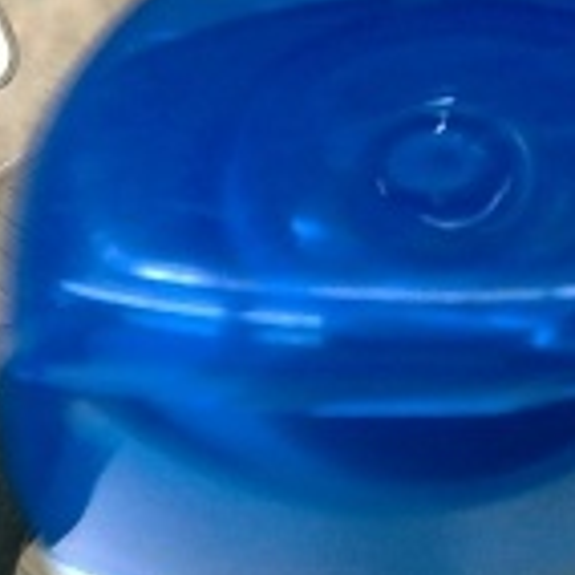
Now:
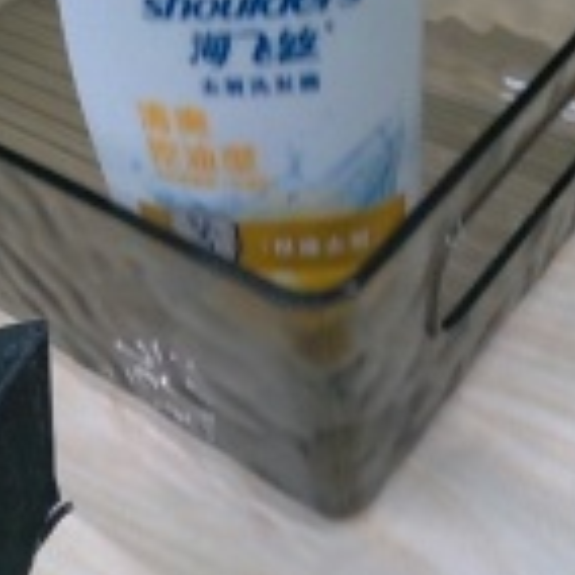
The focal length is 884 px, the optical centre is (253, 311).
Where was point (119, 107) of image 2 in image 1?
out of view
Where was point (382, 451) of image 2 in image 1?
out of view
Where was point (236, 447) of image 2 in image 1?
out of view
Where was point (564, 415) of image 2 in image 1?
out of view
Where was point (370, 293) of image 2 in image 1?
out of view
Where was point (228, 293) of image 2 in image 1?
out of view
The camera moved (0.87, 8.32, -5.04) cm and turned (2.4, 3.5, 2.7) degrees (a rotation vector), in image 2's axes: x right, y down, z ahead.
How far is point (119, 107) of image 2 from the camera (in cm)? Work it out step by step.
In image 1: out of view, so can't triangulate
Estimated depth ≈ 15.0 cm
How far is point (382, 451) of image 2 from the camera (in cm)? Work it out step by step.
In image 1: out of view, so can't triangulate
Estimated depth ≈ 19.2 cm
